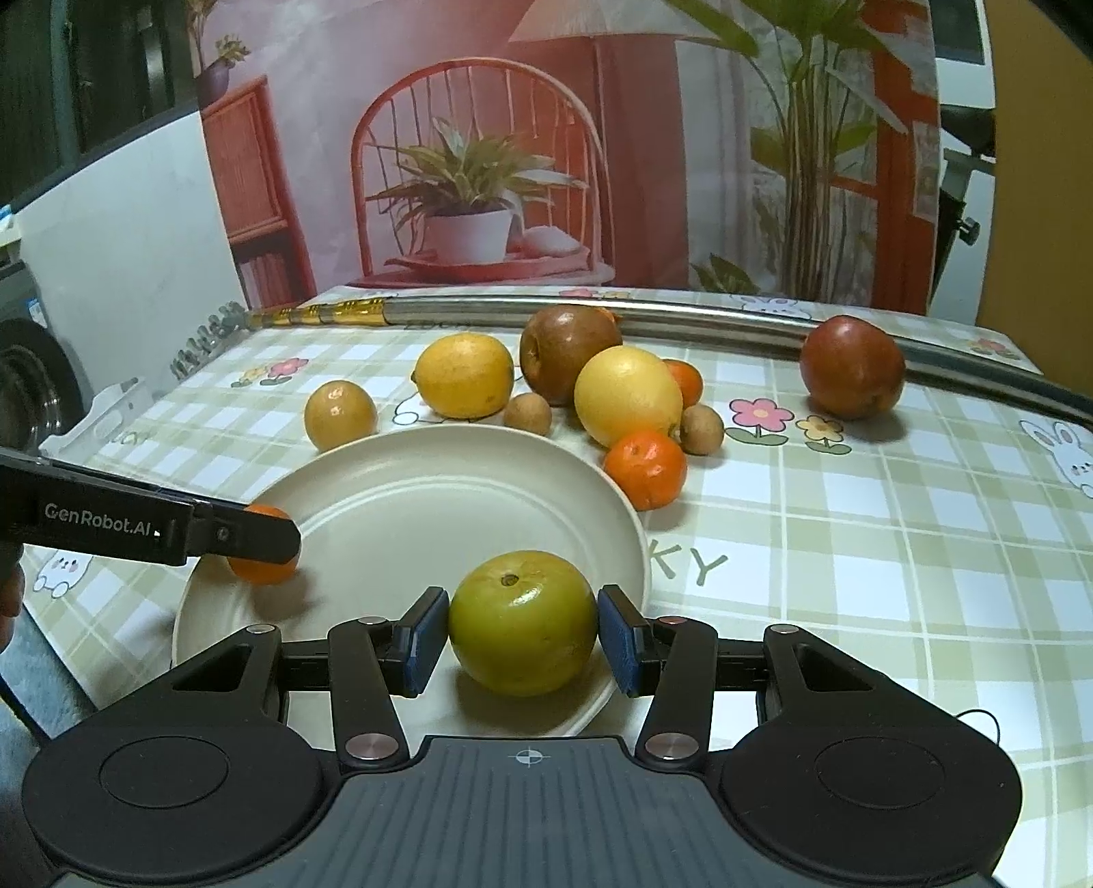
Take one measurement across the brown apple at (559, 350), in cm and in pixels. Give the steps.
Real size ≈ 6.5 cm
Endpoints: (529, 387), (596, 306)
Size in pixels = √((596 − 529)² + (387 − 306)²) = 105 px
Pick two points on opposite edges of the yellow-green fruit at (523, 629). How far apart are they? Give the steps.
Real size ≈ 4.2 cm
Endpoints: (523, 550), (523, 696)
Size in pixels = 696 − 550 = 146 px
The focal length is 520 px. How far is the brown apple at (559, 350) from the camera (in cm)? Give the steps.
Distance = focal length × real size / size in pixels = 520 × 6.5 / 105 = 32.2 cm
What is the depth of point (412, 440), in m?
0.28
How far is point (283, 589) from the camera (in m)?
0.22
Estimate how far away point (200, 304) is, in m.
1.16
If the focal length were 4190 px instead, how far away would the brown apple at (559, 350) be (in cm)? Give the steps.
Distance = focal length × real size / size in pixels = 4190 × 6.5 / 105 = 259.4 cm
